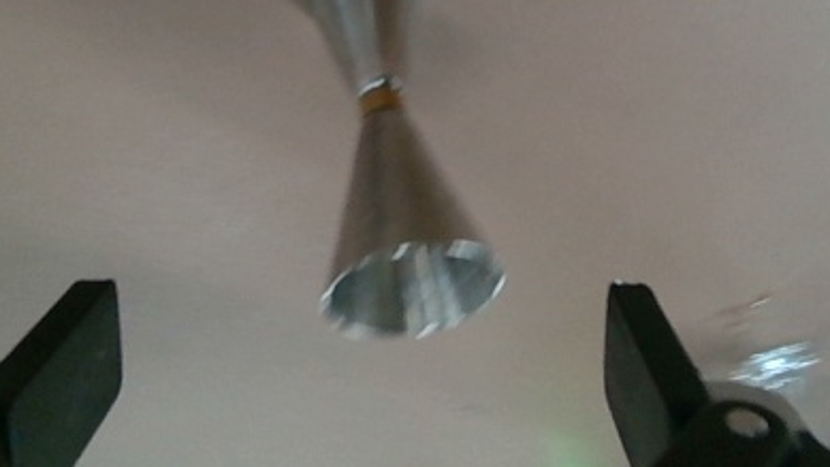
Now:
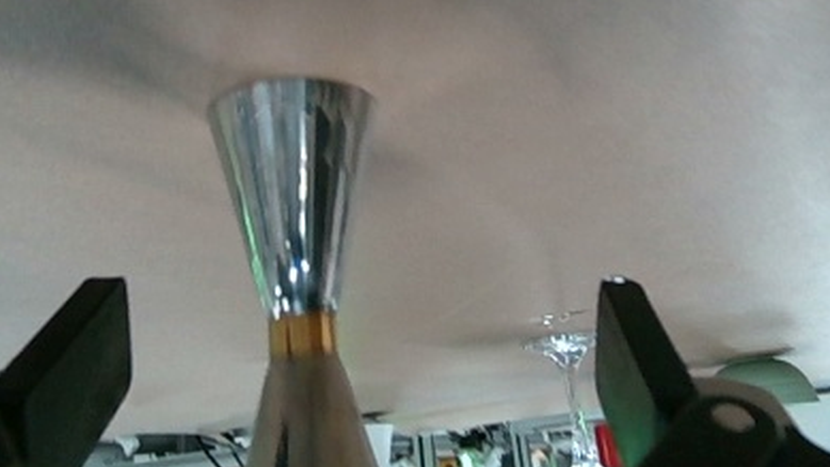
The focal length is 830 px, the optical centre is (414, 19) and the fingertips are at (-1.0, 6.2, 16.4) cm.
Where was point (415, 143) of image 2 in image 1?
[463, 16]
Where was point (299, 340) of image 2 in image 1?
[377, 102]
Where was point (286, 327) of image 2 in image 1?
[366, 98]
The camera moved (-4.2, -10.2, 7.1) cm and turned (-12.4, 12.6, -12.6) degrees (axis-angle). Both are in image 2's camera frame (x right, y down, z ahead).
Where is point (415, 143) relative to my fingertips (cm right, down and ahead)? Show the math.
In image 1: (463, 16)
Lens distortion: small
With the camera's turn undone = (463, 16) rotated by (12.4, -12.6, 12.6) degrees = (299, -176)
Shift in y = -176 - 143 = -319 px
Pixels from centre = -176 - 19 = -195 px
Depth = (focal length × move down - pixels from centre × move ahead) / shift = (830 × (-10.2) - (-195) × 7.1) / (-319) = (-8466 - (-1384.5)) / (-319) = -7081.5 / (-319) = 22.2 cm
Right of the camera = (x - centre x) × depth / focal length = (415 - 414) × 22.2 / 830 = 0.0 cm
Down from the camera = (y - centre y) × depth / focal length = (143 - 19) × 22.2 / 830 = 3.3 cm
From the fingertips = (right, down, depth) - fingertips = (0.0, 3.3, 22.2) - (-1.0, 6.2, 16.4) = (1.0, -2.9, 5.8) cm
Between the fingers? no
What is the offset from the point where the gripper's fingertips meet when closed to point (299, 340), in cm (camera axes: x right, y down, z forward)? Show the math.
In image 1: (377, 102)
Lens distortion: small
With the camera's turn undone = (377, 102) rotated by (12.4, -12.6, 12.6) degrees = (192, -109)
Shift in y = -109 - 340 = -449 px
Pixels from centre = -109 - 19 = -128 px
Depth = (focal length × move down - pixels from centre × move ahead) / shift = (830 × (-10.2) - (-128) × 7.1) / (-449) = (-8466 - (-908.8)) / (-449) = -7557.2 / (-449) = 16.8 cm
Right of the camera = (x - centre x) × depth / focal length = (299 - 414) × 16.8 / 830 = -2.3 cm
Down from the camera = (y - centre y) × depth / focal length = (340 - 19) × 16.8 / 830 = 6.5 cm
From the fingertips = (right, down, depth) - fingertips = (-2.3, 6.5, 16.8) - (-1.0, 6.2, 16.4) = (-1.3, 0.3, 0.4) cm
Between the fingers? yes
